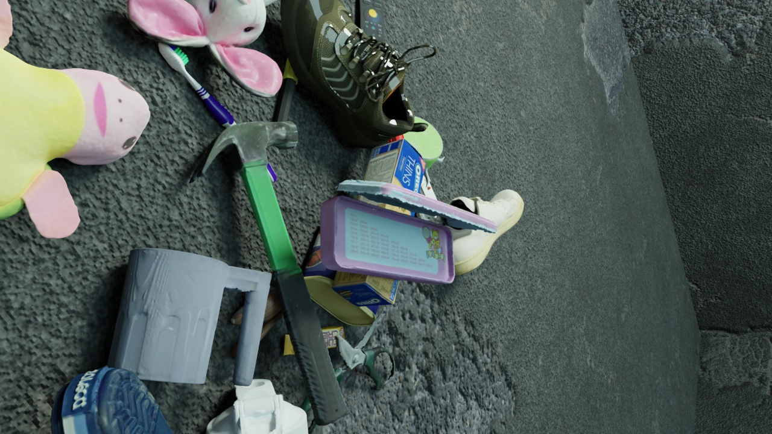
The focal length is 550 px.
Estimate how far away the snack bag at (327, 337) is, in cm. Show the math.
Edge pixels: (283, 345), (344, 335)
Physical size ≈ 7.2 cm
Apparent size = √((344 - 283)² + (345 - 335)²) = 62 px
Depth = focal length × physical size / apparent size = 550 × 7.2 / 62 = 63.9 cm
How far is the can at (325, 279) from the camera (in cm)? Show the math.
Edge pixels: (310, 250), (370, 325)
Physical size ≈ 11.9 cm
Apparent size = √((370 - 310)² + (325 - 250)²) = 96 px
Depth = focal length × physical size / apparent size = 550 × 11.9 / 96 = 68.2 cm
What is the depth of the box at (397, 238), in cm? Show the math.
Edge pixels: (321, 204), (496, 230)
Physical size ≈ 18.7 cm
Apparent size = √((496 - 321)² + (230 - 204)²) = 177 px
Depth = focal length × physical size / apparent size = 550 × 18.7 / 177 = 58.1 cm
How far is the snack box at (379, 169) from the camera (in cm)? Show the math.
Edge pixels: (405, 139), (357, 306)
Physical size ≈ 20.8 cm
Apparent size = √((405 - 357)² + (306 - 139)²) = 174 px
Depth = focal length × physical size / apparent size = 550 × 20.8 / 174 = 65.7 cm
